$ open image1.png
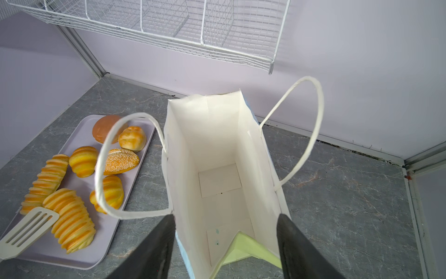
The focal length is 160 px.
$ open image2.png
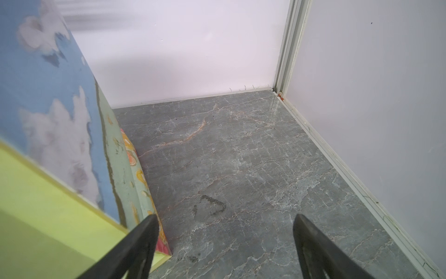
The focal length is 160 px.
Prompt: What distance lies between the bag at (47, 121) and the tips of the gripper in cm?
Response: about 10.9 cm

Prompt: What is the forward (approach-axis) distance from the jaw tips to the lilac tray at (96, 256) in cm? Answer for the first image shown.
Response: about 14.1 cm

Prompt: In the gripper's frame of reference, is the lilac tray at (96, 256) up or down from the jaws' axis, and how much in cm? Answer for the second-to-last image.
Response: down by 30.1 cm

